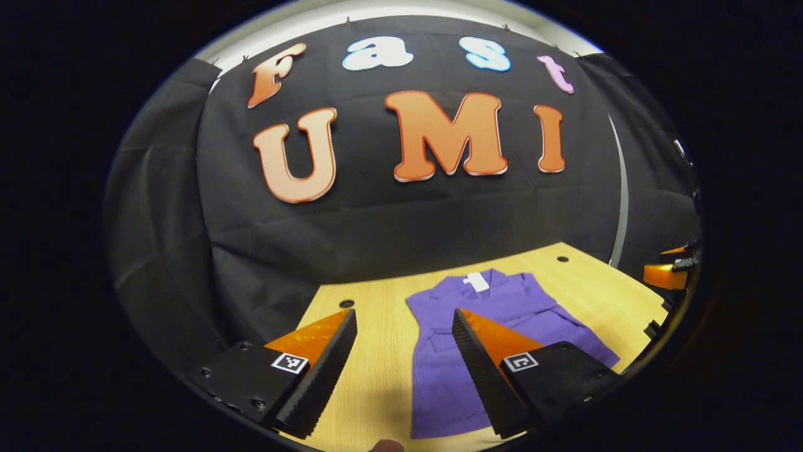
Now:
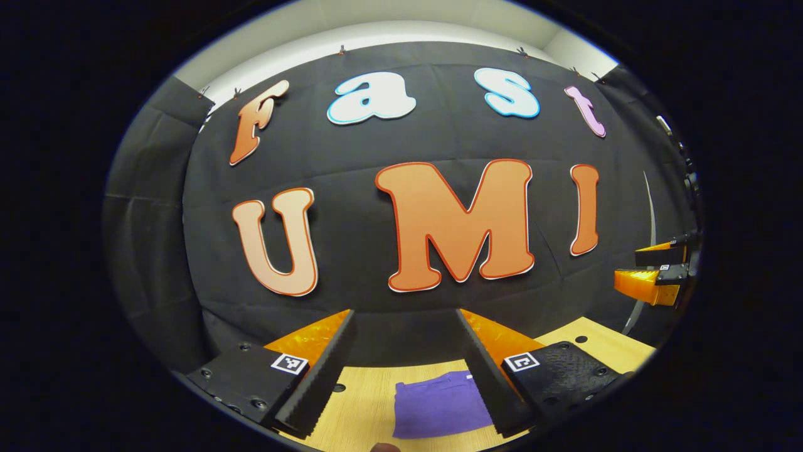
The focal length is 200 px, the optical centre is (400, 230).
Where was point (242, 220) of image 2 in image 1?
[264, 144]
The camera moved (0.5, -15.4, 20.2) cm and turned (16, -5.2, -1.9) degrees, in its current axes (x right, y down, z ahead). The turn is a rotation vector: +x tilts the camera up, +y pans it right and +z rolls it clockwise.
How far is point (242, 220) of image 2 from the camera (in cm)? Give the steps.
Same point in image 1: (264, 144)
Lens distortion: too large to triangulate
Depth by eye ≈ 43.1 cm
